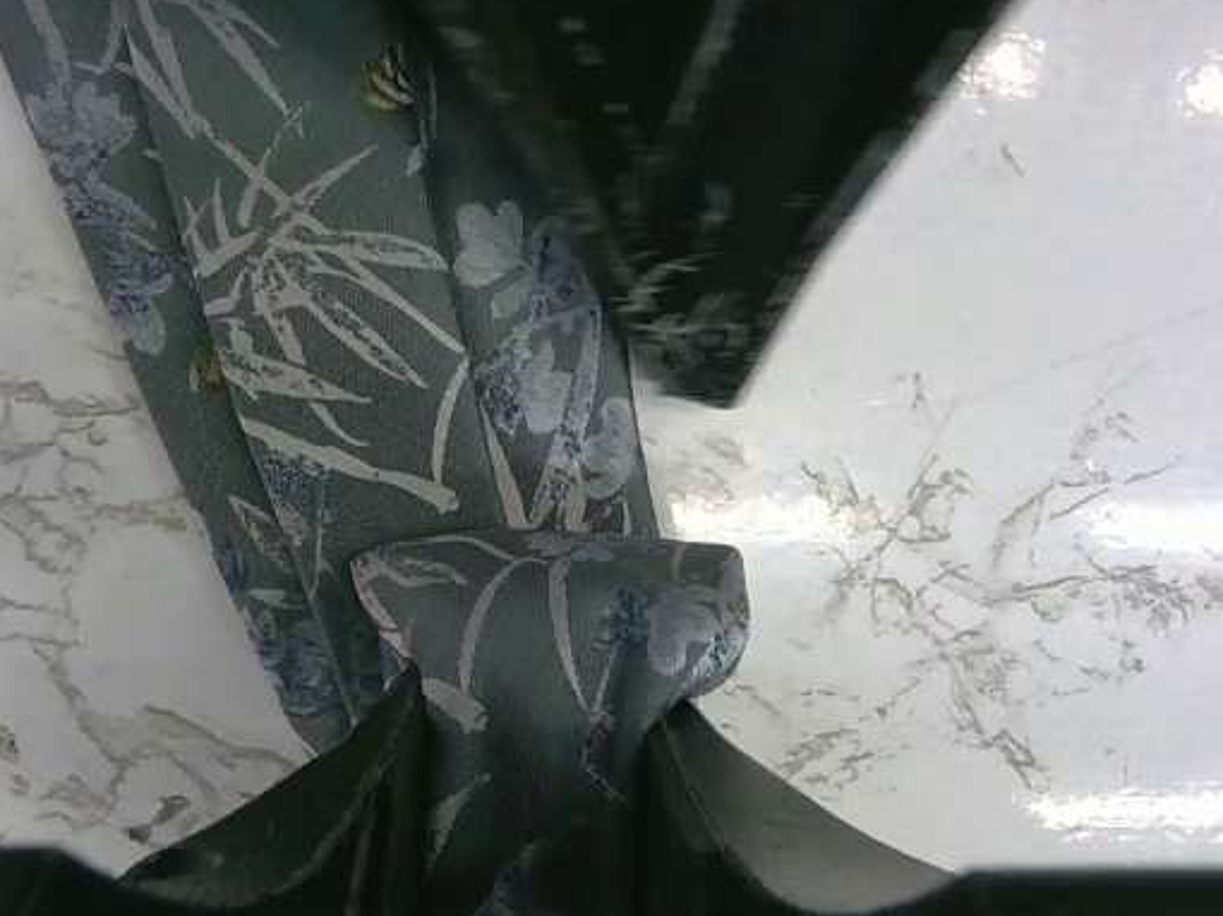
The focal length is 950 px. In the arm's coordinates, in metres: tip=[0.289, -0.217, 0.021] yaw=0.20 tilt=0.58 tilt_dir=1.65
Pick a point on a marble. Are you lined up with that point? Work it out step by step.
Marble: pixel (998, 478)
Spot straight below the gripper: (535, 682)
Offset right in the image ≈ 0.083 m
Offset up in the image ≈ 0.027 m
Image right, in the arm's axes = (cos(yaw), sin(yaw)) = (cos(0.20), sin(0.20)) = (0.980, 0.199)
Image up, in the arm's axes = (-sin(yaw), cos(yaw)) = (-0.199, 0.980)
Move = offset right × image right + offset up × image up = 0.083 × (0.980, 0.199) + 0.027 × (-0.199, 0.980) = (0.076, 0.043) m
Goal = tip + move = (0.289, -0.217) + (0.076, 0.043) = (0.365, -0.174) m
Distance to move = √(0.076² + 0.043²) = 0.087 m
Lined up (within 0.02 m)? 0.087 ≥ 0.02, so no
